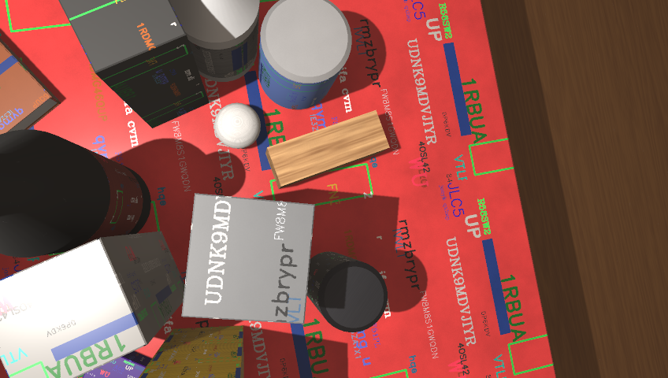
The distance from the camera to the can at x=302, y=51 is 42.4 cm.
The camera is separated from the ball at x=237, y=125 by 47.9 cm.
The distance between the lens and the block at x=326, y=149 is 49.0 cm.
